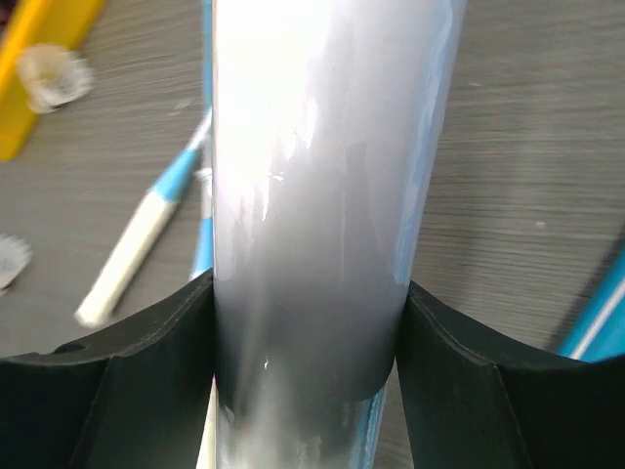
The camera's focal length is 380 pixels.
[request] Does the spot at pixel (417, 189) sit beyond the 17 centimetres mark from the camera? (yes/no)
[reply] no
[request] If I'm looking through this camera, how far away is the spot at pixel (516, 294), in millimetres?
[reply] roughly 214 millimetres
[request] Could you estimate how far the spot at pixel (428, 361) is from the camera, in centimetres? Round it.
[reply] roughly 10 centimetres
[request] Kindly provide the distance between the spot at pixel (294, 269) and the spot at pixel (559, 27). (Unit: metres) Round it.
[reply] roughly 0.22 metres
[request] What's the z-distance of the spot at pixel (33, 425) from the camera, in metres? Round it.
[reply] roughly 0.05 metres
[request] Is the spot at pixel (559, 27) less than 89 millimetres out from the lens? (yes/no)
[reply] no
